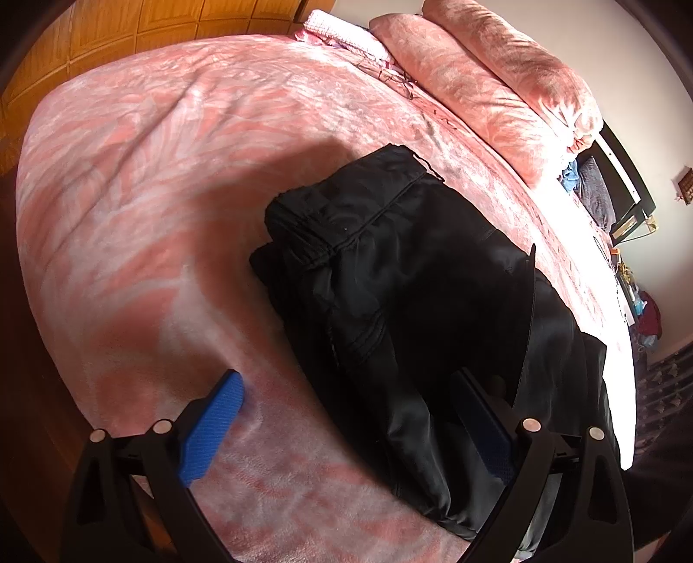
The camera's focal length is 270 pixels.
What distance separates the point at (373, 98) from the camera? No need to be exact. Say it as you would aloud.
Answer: thirty-three centimetres
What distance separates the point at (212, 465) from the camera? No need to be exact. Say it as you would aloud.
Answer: eight centimetres
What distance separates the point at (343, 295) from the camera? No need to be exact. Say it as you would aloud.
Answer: ten centimetres
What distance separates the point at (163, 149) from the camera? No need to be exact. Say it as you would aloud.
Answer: fourteen centimetres
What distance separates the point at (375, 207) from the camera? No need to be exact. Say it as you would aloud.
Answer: thirteen centimetres
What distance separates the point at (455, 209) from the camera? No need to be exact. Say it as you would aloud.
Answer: sixteen centimetres
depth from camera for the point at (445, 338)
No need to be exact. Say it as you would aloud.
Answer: twelve centimetres
